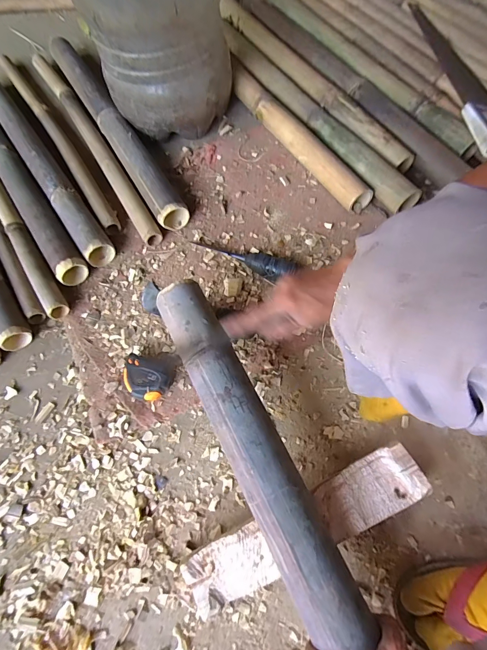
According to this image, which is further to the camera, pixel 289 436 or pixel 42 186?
pixel 42 186

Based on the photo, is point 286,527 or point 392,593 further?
point 392,593

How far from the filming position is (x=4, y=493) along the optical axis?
47.8cm

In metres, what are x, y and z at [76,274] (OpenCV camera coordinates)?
(-0.280, -0.084, 0.570)

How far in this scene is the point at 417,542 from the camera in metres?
0.430

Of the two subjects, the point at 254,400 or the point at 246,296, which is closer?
the point at 254,400

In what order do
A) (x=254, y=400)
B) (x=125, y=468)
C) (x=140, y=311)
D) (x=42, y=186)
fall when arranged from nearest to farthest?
(x=254, y=400) → (x=125, y=468) → (x=140, y=311) → (x=42, y=186)

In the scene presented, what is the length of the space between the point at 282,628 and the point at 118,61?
33.76 inches

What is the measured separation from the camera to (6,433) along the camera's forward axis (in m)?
0.508

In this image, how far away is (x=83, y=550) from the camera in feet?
1.471

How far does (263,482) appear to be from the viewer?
1.203 ft

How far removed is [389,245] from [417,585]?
0.433 meters

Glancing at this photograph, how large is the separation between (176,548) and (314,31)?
39.77 inches

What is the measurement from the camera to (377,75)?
0.676 m

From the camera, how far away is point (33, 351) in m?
0.554

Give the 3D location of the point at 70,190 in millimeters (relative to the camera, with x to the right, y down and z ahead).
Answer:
(-312, -241, 610)

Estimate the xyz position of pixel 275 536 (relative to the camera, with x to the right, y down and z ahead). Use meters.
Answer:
(0.033, 0.219, 0.353)

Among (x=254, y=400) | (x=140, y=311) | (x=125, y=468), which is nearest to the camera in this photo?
(x=254, y=400)

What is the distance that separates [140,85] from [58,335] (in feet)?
1.487

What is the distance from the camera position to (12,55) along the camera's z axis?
0.880m

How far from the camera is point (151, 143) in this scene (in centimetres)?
69.2

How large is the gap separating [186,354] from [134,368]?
0.393 feet

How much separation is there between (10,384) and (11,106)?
0.614 metres
